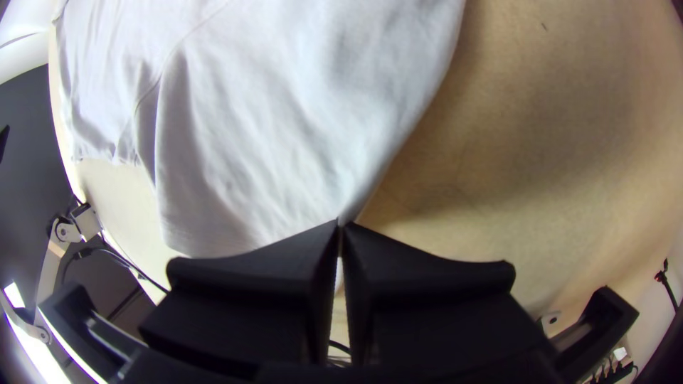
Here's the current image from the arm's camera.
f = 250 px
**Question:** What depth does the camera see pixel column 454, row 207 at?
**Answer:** 9.9 centimeters

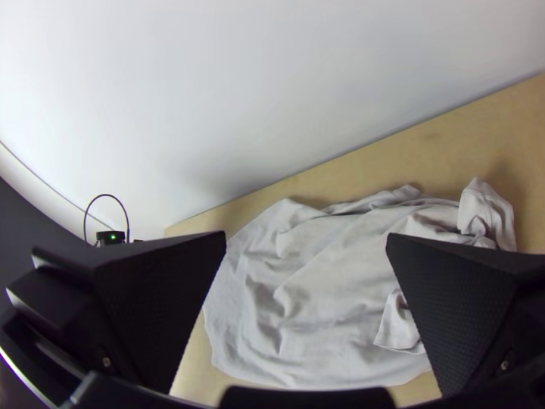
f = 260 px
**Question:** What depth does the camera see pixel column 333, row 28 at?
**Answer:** 32.0 centimeters

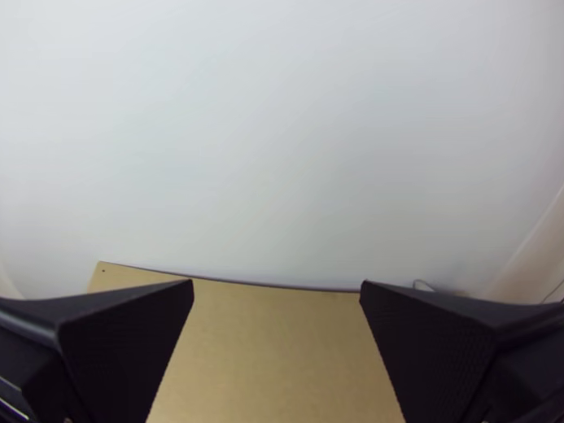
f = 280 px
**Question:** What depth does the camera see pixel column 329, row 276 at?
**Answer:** 71.8 centimeters

